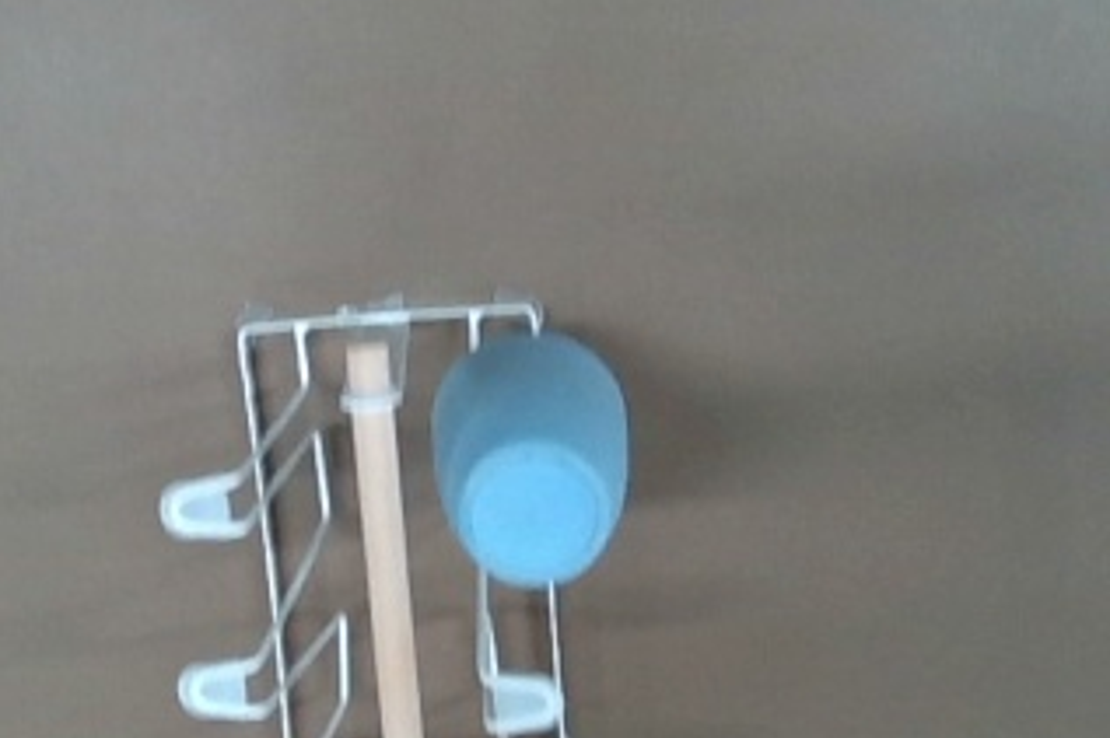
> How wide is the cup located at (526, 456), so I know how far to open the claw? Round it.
I'd put it at 7 cm.
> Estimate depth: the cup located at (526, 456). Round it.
Roughly 46 cm from the viewpoint.
